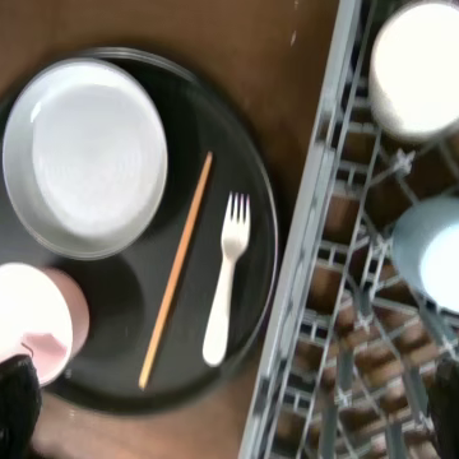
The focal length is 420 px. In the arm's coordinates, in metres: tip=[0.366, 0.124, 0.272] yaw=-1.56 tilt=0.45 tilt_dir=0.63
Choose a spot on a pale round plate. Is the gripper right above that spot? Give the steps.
Pale round plate: at (86, 140)
Spot straight below the gripper: (317, 254)
Gap right in the image ≈ -0.234 m
Gap up in the image ≈ 0.102 m
Image right, in the arm's axes = (cos(yaw), sin(yaw)) = (cos(-1.56), sin(-1.56)) = (0.011, -1.000)
Image up, in the arm's axes = (-sin(yaw), cos(yaw)) = (1.000, 0.011)
Move = gap right × image right + gap up × image up = -0.234 × (0.011, -1.000) + 0.102 × (1.000, 0.011) = (0.099, 0.235) m
Target = tip + move = (0.366, 0.124) + (0.099, 0.235) = (0.465, 0.359) m
Distance to move = √(0.099² + 0.235²) = 0.255 m
Lined up (within 0.02 m)? 0.255 ≥ 0.02, so no
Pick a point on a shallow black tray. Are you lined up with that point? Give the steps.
Shallow black tray: at (123, 281)
Spot straight below the gripper: (317, 254)
Gap right in the image ≈ -0.196 m
Gap up in the image ≈ -0.040 m
Image right, in the arm's axes = (cos(yaw), sin(yaw)) = (cos(-1.56), sin(-1.56)) = (0.011, -1.000)
Image up, in the arm's axes = (-sin(yaw), cos(yaw)) = (1.000, 0.011)
Move = gap right × image right + gap up × image up = -0.196 × (0.011, -1.000) + (-0.040) × (1.000, 0.011) = (-0.042, 0.196) m
Target = tip + move = (0.366, 0.124) + (-0.042, 0.196) = (0.324, 0.320) m
Distance to move = √((-0.042)² + 0.196²) = 0.200 m
Lined up (within 0.02 m)? 0.200 ≥ 0.02, so no
